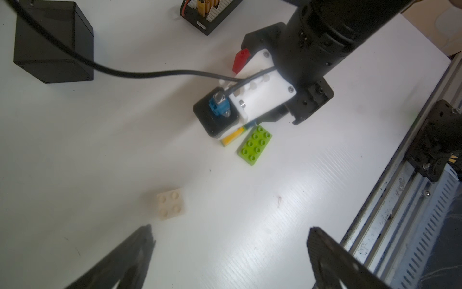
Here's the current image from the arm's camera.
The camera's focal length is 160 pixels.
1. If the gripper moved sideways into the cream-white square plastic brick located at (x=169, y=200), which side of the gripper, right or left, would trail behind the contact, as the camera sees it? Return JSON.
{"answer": "right"}
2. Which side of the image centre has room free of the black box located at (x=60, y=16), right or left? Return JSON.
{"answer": "right"}
